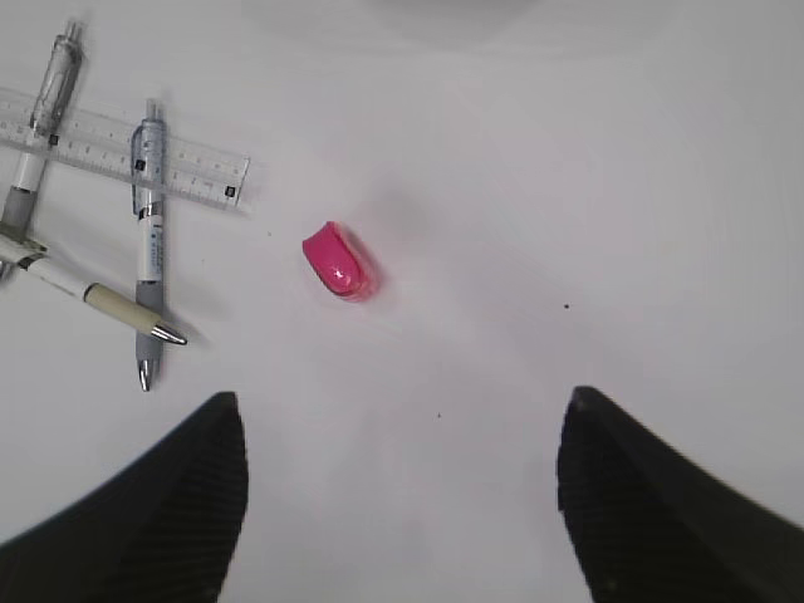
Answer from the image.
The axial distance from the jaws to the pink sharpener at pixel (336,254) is 16 centimeters.
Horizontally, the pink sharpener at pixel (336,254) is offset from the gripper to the left.
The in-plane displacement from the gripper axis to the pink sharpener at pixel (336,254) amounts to 3 centimeters to the left and 3 centimeters down.
